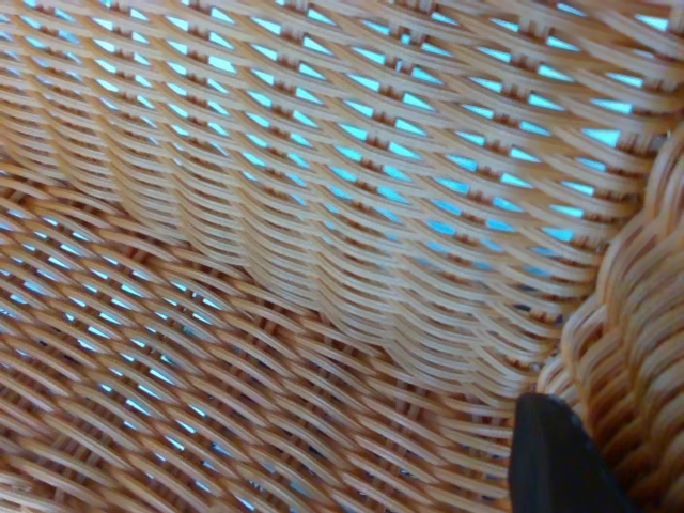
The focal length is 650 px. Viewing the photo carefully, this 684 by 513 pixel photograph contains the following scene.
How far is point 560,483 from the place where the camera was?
0.091m

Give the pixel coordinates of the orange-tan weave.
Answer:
(299, 235)
